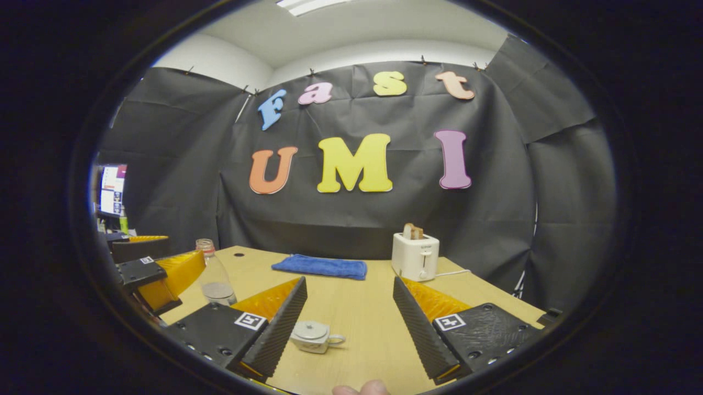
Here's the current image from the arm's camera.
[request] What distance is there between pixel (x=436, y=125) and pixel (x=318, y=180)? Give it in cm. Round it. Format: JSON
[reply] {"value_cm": 67}
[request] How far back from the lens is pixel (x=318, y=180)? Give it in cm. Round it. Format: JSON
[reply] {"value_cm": 85}
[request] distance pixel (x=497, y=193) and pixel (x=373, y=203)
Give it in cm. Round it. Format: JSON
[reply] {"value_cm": 60}
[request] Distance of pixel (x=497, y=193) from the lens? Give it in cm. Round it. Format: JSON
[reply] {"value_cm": 60}
